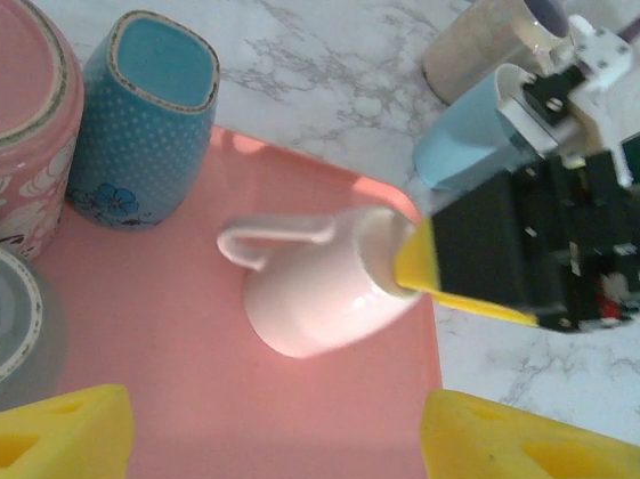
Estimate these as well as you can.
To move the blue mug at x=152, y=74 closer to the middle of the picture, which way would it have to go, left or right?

right

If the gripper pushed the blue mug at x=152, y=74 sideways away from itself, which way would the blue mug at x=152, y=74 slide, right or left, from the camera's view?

left

